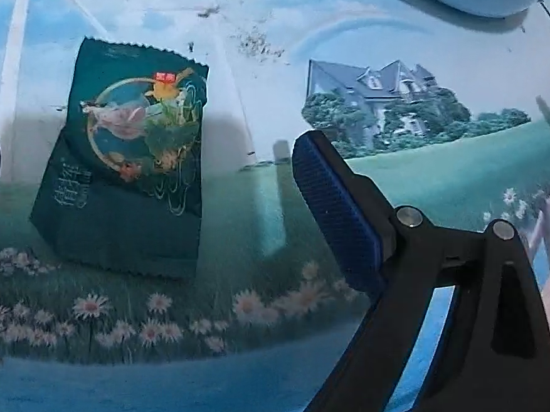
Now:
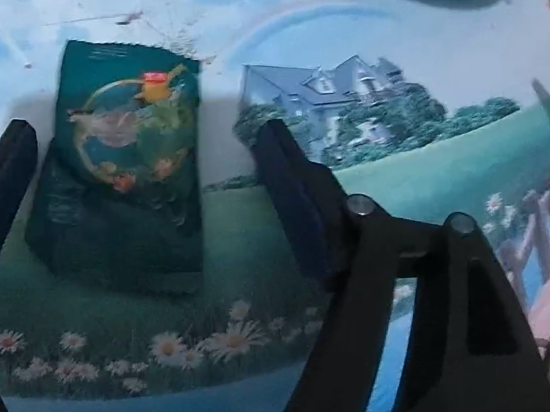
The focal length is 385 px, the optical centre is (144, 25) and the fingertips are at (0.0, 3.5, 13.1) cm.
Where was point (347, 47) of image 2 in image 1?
[390, 53]
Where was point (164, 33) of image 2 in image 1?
[240, 27]
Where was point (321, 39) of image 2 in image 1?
[369, 44]
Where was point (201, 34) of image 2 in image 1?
[270, 31]
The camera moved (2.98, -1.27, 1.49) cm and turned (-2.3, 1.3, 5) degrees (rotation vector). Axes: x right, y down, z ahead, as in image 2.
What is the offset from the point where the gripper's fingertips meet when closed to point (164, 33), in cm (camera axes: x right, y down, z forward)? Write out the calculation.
In image 1: (240, 27)
Lens distortion: small
Corrected for the turn = (240, 27) rotated by (2.3, -1.3, -5) degrees = (230, 4)
Disparity in x = 230 - 164 = 66 px
Pixels from centre = 230 - 144 = 86 px
Depth = (focal length × move right - pixels from centre × move ahead) / disparity = (385 × 2.98 - 86 × 1.49) / 66 = (1147.3 - 128.14) / 66 = 1019.16 / 66 = 15.4 cm
Right of the camera = (x - centre x) × depth / focal length = (164 - 144) × 15.4 / 385 = 0.8 cm
Down from the camera = (y - centre y) × depth / focal length = (33 - 25) × 15.4 / 385 = 0.3 cm
From the fingertips = (right, down, depth) - fingertips = (0.8, 0.3, 15.4) - (0.0, 3.5, 13.1) = (0.8, -3.2, 2.3) cm
Would the fingertips close on that exact spot? no
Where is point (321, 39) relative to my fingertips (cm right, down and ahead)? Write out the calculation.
In image 1: (369, 44)
Lens distortion: too large to triangulate
Depth ≈ 14.9 cm
Right of the camera ≈ 7.4 cm
Down from the camera ≈ 0.6 cm
From the fingertips = (right, down, depth) - fingertips = (7.4, 0.6, 14.9) - (0.0, 3.5, 13.1) = (7.4, -2.9, 1.8) cm
Would the fingertips close on that exact spot? no
